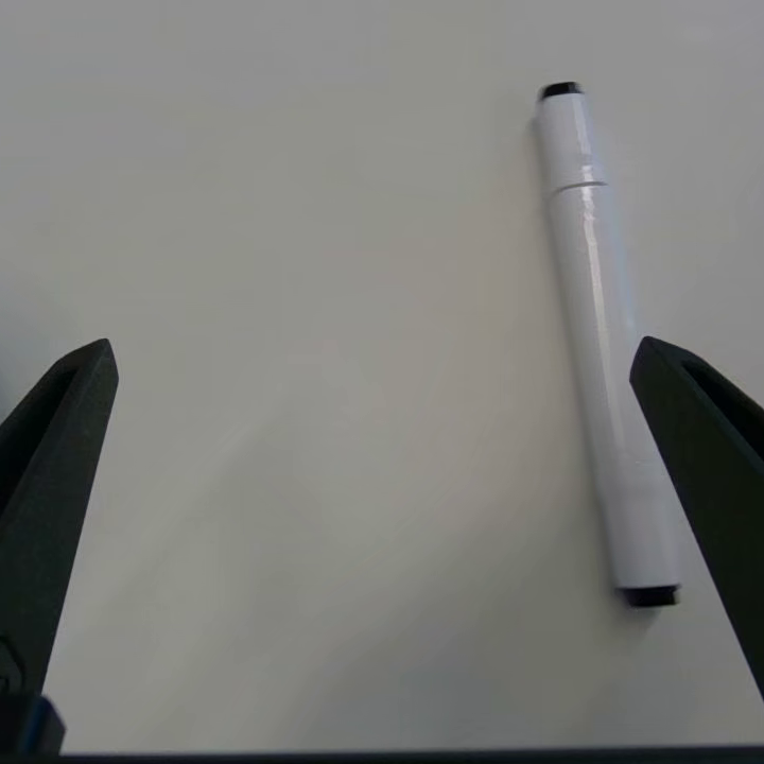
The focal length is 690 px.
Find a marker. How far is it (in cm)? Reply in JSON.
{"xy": [635, 491], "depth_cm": 18.3}
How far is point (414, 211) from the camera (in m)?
0.22
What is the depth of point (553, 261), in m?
0.21
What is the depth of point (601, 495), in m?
0.19
